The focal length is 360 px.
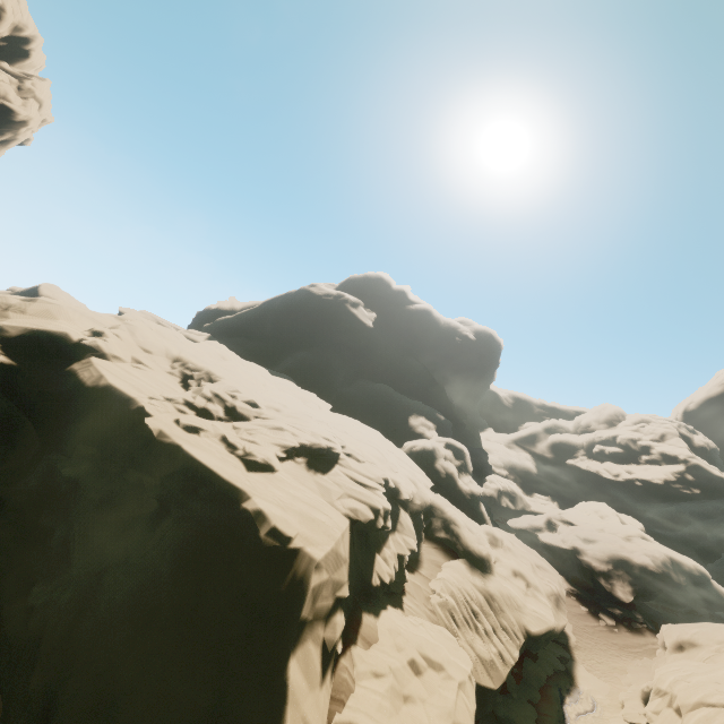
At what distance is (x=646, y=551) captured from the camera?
35875mm

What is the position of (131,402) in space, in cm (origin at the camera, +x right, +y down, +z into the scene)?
(-975, 170, 1533)

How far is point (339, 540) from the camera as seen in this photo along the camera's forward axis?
13891 mm

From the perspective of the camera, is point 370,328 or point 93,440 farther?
point 370,328

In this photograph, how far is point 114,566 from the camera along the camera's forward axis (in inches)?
452

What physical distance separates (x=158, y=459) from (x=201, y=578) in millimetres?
4826

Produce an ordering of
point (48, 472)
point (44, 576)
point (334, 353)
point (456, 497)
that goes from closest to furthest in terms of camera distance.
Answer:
1. point (44, 576)
2. point (48, 472)
3. point (456, 497)
4. point (334, 353)

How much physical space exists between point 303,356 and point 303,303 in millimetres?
11849

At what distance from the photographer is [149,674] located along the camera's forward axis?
921cm

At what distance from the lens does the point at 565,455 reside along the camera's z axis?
71.2 metres

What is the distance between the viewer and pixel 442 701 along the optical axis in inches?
517

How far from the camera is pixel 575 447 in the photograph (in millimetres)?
71250

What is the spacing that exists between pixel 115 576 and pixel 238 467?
488 centimetres

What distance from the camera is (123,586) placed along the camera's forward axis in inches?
427

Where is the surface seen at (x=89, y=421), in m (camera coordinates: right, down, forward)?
(-11.04, 2.41, 14.69)

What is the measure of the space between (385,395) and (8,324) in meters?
38.9

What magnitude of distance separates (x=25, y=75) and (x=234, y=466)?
67.8 metres

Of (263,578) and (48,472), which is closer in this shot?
(263,578)

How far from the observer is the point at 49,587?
38.3 feet

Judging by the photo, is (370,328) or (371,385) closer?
(371,385)

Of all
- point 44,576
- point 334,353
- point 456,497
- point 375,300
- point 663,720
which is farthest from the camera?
point 375,300

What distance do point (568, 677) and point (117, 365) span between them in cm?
3199

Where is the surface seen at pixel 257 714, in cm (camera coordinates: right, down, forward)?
(-270, 910, 934)
